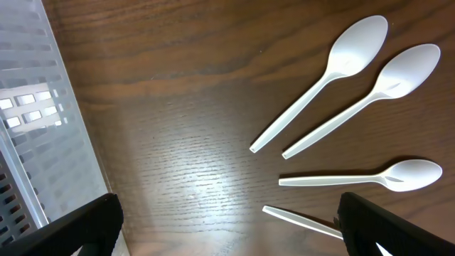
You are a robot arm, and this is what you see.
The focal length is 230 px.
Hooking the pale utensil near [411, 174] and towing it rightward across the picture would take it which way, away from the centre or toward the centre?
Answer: Away from the centre
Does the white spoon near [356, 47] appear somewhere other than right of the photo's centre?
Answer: No
